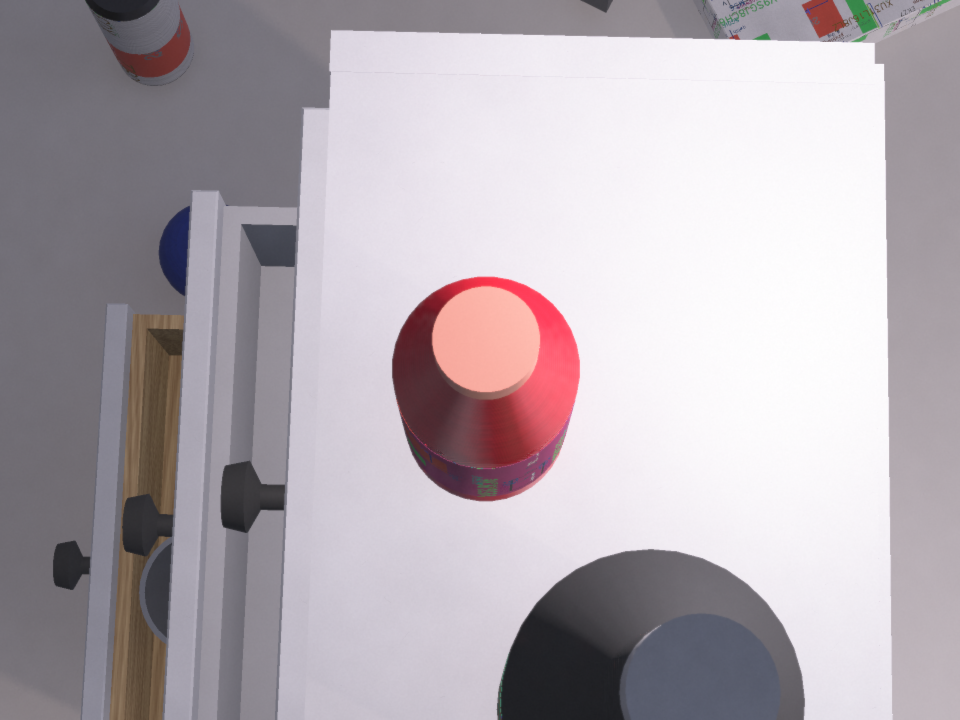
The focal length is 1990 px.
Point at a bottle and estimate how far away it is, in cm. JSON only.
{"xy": [485, 386], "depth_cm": 55.1}
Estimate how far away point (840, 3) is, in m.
1.336
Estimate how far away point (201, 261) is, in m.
0.851
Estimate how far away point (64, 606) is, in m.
1.298
